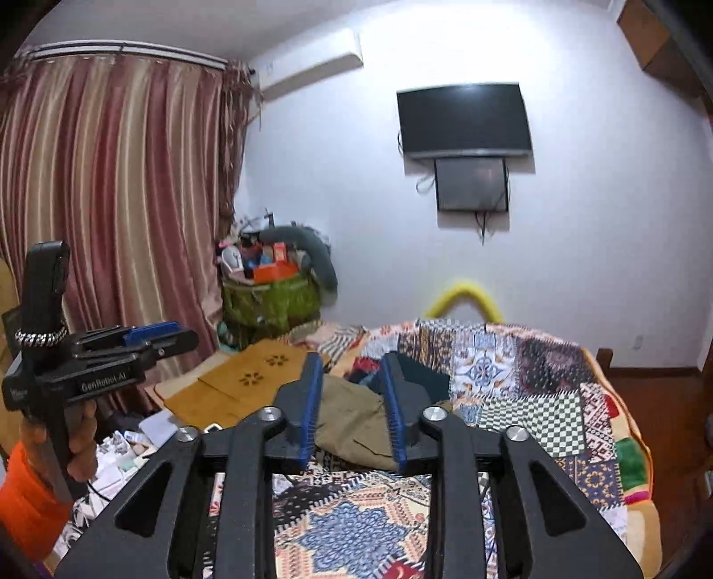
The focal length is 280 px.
I'm checking: the point at column 541, row 343 further than 100 cm from the camera?
No.
Any idea how far the point at column 516, row 197 is from the point at column 320, row 135? Use cm. Just the number.
132
If I'm looking through this camera, how far away is the point at column 320, row 135? Use cm. Just the number.
167
Straight-line distance, the point at column 471, row 247 to the point at column 264, row 186? Use cm. Just the number.
160
how far is the point at column 141, row 170 from the point at column 541, row 343 in real life
Use cm. Just the number.
215
What's the camera-distance offset of the point at column 264, row 186 beyond the point at column 141, row 170? Use cm. Just the number.
80
